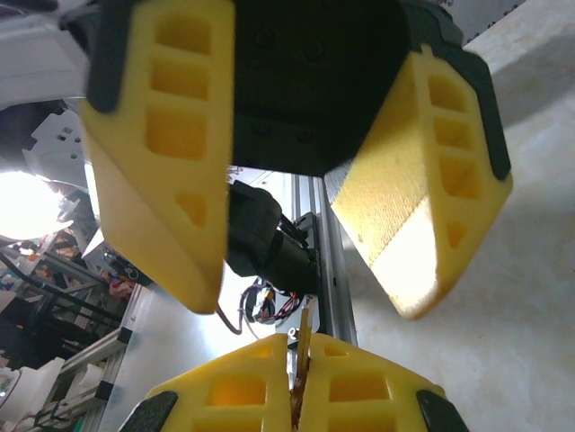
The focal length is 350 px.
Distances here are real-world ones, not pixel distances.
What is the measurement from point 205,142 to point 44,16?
0.748 feet

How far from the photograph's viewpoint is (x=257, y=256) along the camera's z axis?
1.252 feet

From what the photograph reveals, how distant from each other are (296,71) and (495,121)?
2.34 inches

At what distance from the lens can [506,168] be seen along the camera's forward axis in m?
0.09

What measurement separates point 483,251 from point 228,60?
1.029 feet

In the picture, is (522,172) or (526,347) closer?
(526,347)

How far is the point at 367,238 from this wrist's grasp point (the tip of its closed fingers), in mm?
39

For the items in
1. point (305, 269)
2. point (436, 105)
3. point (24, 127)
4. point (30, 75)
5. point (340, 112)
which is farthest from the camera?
point (305, 269)

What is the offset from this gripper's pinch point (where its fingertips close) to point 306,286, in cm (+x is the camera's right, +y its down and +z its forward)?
(2.3, 4.7, 34.6)

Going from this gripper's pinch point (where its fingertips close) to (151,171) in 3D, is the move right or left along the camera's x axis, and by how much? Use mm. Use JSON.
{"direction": "left", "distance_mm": 24}

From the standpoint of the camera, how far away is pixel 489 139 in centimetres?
8.7

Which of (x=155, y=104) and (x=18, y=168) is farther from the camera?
(x=18, y=168)

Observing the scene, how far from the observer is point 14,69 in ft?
0.80

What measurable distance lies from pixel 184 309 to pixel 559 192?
58.1cm

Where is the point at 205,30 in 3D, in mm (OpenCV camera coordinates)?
(-17, -40, 74)

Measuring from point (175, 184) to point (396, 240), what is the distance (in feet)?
0.18

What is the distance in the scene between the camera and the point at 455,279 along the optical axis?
72 millimetres

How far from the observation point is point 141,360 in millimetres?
653

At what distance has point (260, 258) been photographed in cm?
38.7

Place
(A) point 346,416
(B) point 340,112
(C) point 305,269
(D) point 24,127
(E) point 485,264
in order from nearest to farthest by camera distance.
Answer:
(A) point 346,416, (B) point 340,112, (E) point 485,264, (D) point 24,127, (C) point 305,269

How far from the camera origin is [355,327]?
0.36 meters

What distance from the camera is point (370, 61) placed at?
111 mm

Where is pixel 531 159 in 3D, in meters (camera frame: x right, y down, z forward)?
(0.233, -0.057, 0.334)

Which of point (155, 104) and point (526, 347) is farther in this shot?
point (526, 347)

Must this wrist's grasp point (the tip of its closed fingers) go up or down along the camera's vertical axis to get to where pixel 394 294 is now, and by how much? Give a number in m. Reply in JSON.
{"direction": "up", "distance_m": 0.017}

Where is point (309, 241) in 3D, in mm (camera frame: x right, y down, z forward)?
(30, 30, 490)

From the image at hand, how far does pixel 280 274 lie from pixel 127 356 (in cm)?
47.2
